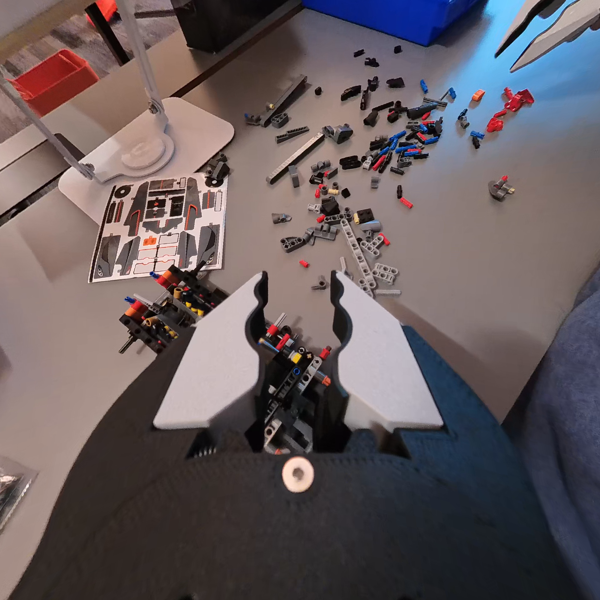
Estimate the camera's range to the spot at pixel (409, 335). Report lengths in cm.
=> 8.9cm.
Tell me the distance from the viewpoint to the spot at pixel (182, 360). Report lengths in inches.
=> 3.1in.
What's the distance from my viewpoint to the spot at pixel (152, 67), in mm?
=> 449mm.
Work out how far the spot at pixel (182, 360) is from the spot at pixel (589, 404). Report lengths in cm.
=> 23.8cm.
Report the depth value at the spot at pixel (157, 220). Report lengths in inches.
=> 12.3in.
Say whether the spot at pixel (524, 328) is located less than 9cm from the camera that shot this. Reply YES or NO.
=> NO.
